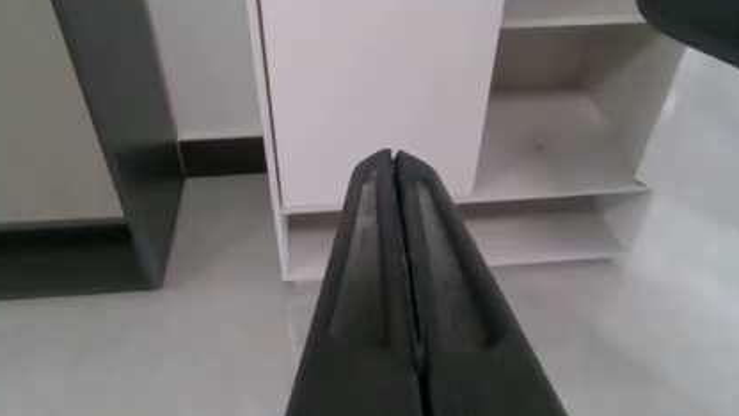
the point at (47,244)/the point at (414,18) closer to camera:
point at (414,18)
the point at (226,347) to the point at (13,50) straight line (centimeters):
28.7
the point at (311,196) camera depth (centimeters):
48.8
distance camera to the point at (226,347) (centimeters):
50.8
